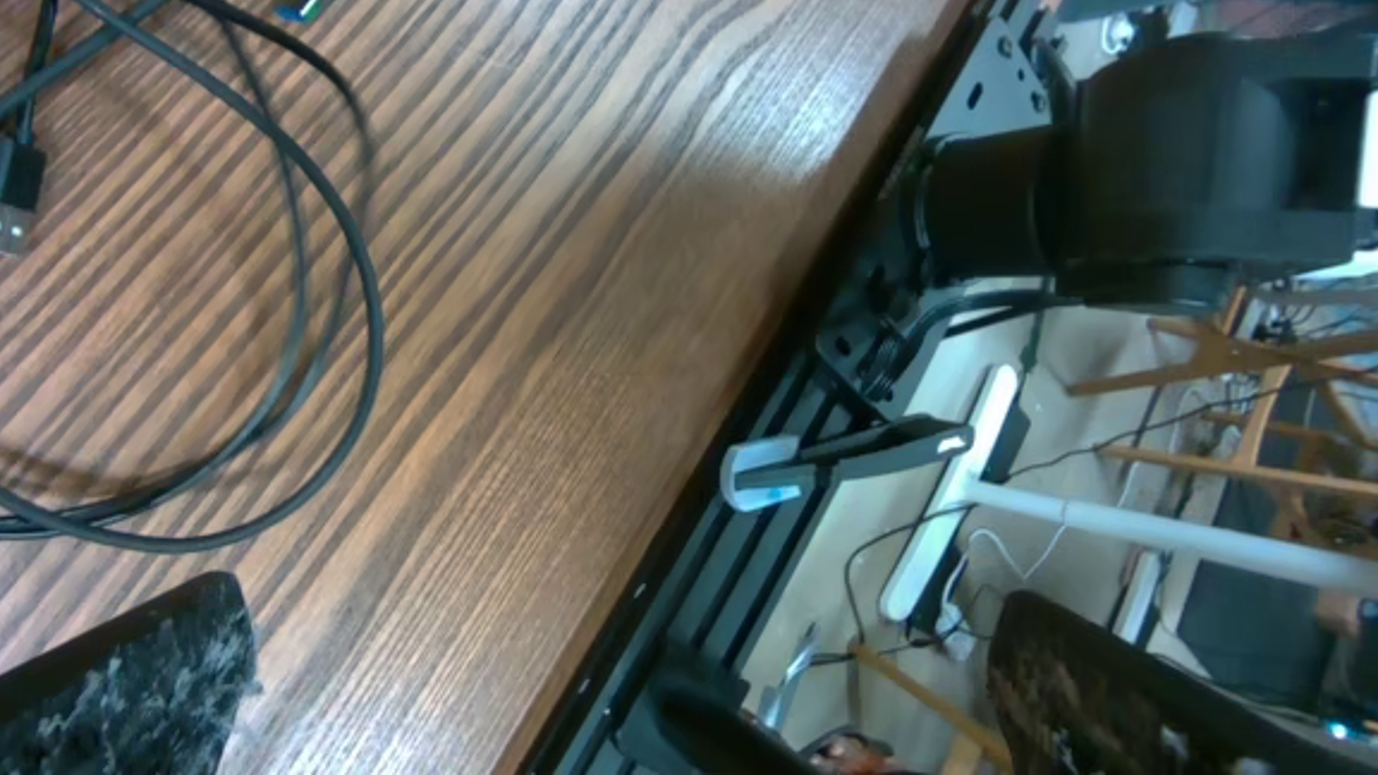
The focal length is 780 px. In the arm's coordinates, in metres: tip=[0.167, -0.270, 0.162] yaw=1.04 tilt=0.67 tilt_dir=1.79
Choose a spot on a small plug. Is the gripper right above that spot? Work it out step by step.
Small plug: at (10, 178)
Spot straight below the gripper: (351, 438)
Offset right in the image ≈ -0.086 m
Offset up in the image ≈ 0.073 m
Image right, in the arm's axes = (cos(yaw), sin(yaw)) = (cos(1.04), sin(1.04)) = (0.506, 0.862)
Image up, in the arm's axes = (-sin(yaw), cos(yaw)) = (-0.862, 0.506)
Move = offset right × image right + offset up × image up = -0.086 × (0.506, 0.862) + 0.073 × (-0.862, 0.506) = (-0.106, -0.037) m
Target = tip + move = (0.167, -0.270) + (-0.106, -0.037) = (0.061, -0.307) m
Length of the move = √((-0.106)² + (-0.037)²) = 0.112 m
Lined up (within 0.02 m)? 0.112 ≥ 0.02, so no
